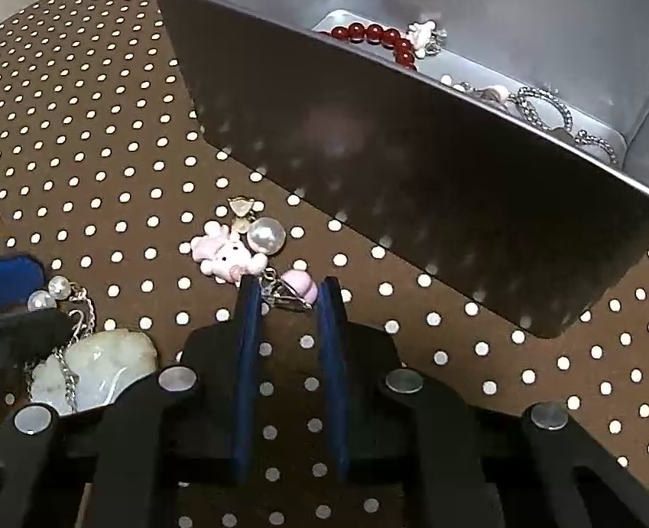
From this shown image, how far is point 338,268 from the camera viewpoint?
0.140 m

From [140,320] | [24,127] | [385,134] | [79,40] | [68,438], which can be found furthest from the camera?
[79,40]

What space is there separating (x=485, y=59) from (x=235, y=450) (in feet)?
0.548

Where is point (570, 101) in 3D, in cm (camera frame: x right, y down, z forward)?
(9.8, -5.9, 15.9)

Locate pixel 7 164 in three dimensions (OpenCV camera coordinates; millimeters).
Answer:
(-134, -37, 164)

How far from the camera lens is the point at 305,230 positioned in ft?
0.477

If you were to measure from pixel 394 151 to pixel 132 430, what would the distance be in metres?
0.077

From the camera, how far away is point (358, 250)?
5.59 inches

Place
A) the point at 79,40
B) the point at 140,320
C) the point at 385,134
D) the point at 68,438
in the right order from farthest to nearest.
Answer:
the point at 79,40, the point at 140,320, the point at 385,134, the point at 68,438

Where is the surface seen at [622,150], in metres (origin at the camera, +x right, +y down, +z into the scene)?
(0.115, -0.037, 0.150)

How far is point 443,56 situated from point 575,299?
119 mm

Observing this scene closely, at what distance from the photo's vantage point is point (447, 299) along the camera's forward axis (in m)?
0.133

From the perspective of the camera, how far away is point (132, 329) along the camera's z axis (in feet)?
0.432

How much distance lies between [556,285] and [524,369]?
3.1 centimetres

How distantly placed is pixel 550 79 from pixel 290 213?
11.2cm

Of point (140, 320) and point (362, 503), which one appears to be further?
point (140, 320)

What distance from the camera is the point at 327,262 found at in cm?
14.0

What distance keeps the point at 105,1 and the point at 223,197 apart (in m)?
0.166

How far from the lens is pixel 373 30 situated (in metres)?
0.176

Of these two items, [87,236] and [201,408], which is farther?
[87,236]

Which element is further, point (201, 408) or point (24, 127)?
point (24, 127)

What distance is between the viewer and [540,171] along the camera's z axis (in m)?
0.080

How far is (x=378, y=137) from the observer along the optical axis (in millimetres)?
102
